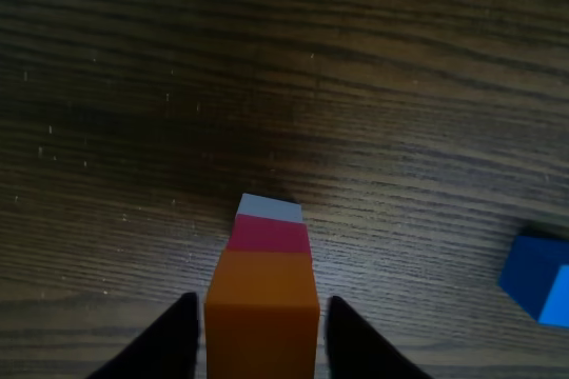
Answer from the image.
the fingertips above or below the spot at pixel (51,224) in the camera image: below
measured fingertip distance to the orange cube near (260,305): 0.02 meters
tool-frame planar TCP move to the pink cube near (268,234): right 0.00 meters, then up 0.01 meters
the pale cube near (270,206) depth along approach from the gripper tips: 0.05 meters
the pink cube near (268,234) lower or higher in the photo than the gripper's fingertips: higher
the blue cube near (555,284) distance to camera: 0.13 meters
